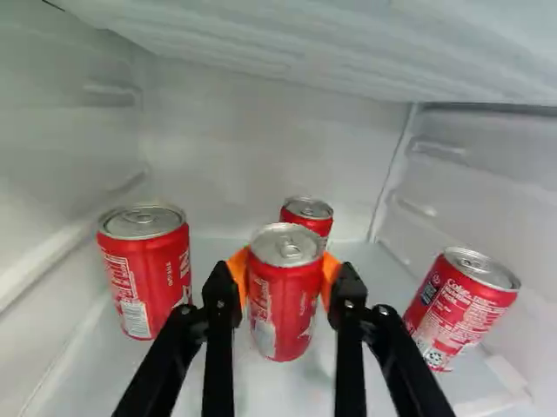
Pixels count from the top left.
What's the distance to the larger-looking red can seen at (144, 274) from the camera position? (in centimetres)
14.3 cm
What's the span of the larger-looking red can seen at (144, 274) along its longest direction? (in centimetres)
11.1 cm
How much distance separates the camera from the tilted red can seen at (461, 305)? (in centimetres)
15.6 cm
